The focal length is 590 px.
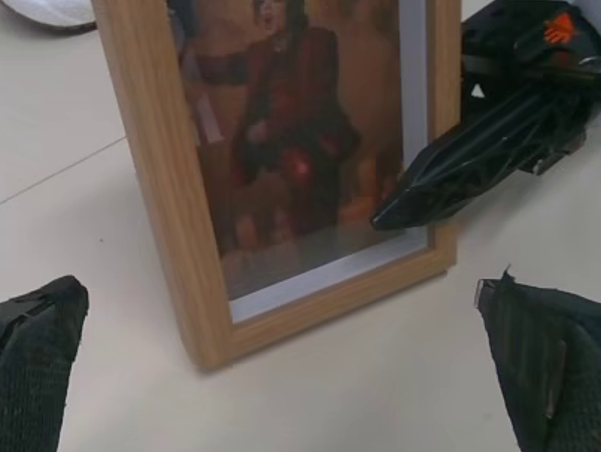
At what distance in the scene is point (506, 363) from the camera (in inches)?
3.79

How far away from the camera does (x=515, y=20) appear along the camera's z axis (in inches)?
8.67

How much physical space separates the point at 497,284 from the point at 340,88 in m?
0.12

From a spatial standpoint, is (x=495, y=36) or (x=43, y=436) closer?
(x=43, y=436)

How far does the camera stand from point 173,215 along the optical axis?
0.608 feet

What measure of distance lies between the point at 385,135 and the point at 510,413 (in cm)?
13.8

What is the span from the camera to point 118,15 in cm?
15.4

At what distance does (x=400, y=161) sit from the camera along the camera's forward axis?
225mm

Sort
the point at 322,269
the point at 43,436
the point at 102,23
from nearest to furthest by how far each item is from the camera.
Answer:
1. the point at 43,436
2. the point at 102,23
3. the point at 322,269

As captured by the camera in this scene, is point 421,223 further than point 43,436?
Yes

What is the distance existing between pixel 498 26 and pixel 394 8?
4.6 cm

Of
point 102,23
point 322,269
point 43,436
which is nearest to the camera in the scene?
point 43,436

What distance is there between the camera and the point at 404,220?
215 mm

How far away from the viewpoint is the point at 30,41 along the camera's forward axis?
43.1cm

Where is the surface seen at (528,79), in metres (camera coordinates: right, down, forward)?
(0.079, -0.051, 0.218)

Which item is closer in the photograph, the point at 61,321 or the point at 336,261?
the point at 61,321

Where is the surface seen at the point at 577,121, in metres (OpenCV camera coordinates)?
(0.097, -0.037, 0.221)

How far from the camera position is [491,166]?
0.21 meters

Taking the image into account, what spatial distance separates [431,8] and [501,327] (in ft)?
0.43

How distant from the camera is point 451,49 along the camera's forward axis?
8.02 inches

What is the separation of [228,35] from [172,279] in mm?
82

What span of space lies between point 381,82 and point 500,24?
0.170ft

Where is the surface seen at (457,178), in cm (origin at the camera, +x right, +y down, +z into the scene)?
(5.3, -1.6, 20.8)
